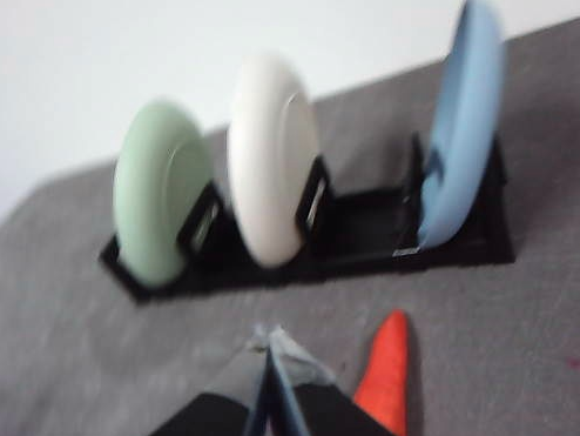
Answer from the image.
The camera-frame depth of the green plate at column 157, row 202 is 485 mm.
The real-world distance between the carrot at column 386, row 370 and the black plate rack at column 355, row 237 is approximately 183 mm.
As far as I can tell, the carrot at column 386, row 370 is 366 mm from the camera.
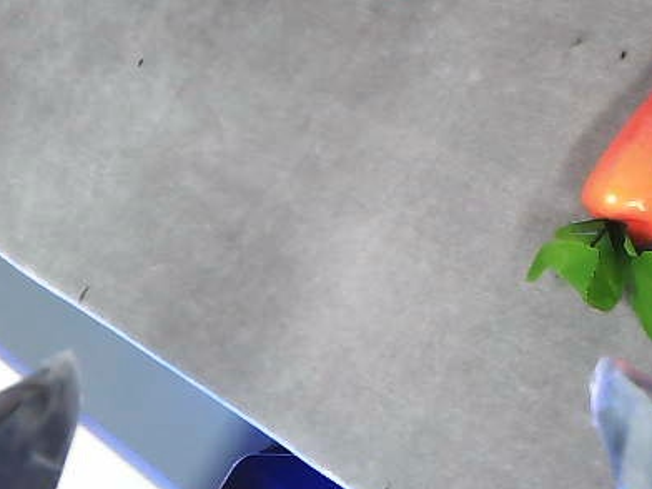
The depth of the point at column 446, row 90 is 408 mm.
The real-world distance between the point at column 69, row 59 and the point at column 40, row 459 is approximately 462 mm.
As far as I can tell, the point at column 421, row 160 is 400 mm from the camera.
